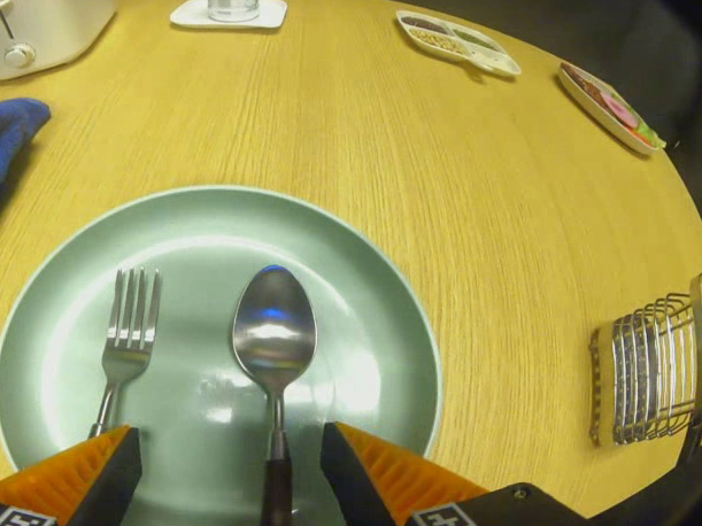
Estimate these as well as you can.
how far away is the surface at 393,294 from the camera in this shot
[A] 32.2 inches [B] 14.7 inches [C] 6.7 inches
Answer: C
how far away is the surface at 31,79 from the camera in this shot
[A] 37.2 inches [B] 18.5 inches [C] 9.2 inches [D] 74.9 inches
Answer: C
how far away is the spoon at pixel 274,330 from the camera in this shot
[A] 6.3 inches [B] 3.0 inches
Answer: A
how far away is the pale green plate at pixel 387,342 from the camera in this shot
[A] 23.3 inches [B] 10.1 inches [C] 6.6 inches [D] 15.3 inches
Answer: C
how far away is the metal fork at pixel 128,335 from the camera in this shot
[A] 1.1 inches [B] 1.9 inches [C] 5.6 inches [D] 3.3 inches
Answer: C
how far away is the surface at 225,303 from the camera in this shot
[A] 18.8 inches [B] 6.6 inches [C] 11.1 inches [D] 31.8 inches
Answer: B
